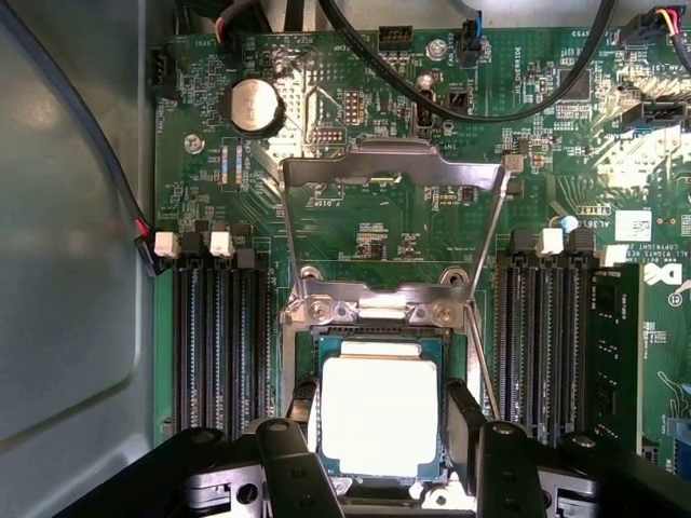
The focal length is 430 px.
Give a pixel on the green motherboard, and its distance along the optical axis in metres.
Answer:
[356,232], 0.164 metres

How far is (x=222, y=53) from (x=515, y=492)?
163mm

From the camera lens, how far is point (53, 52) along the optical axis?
11.7 centimetres

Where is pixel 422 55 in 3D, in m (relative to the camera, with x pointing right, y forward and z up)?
(0.030, 0.162, 0.080)

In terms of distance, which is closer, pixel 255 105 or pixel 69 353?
pixel 69 353

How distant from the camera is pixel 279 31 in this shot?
166 mm

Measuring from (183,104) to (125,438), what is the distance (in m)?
0.13

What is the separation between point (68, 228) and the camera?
0.406ft

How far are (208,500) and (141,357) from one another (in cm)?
9.3

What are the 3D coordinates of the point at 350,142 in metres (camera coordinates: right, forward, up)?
(0.002, 0.164, 0.047)

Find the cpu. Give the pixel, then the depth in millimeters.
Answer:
[381, 420], 156 millimeters

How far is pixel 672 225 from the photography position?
0.16 metres

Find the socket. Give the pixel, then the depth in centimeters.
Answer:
(379, 315), 15.7 centimeters

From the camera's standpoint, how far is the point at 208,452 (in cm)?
9.0

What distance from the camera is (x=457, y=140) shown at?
0.16 m

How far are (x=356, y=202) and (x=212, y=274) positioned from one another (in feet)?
0.20

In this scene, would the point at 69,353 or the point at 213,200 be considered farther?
the point at 213,200

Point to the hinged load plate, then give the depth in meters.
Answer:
(393,165), 0.113 meters

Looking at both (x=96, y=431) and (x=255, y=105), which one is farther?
(x=255, y=105)

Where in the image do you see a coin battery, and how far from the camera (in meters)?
(254,105), 0.161 meters

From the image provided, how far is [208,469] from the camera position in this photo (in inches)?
3.35

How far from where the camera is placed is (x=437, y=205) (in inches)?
6.39
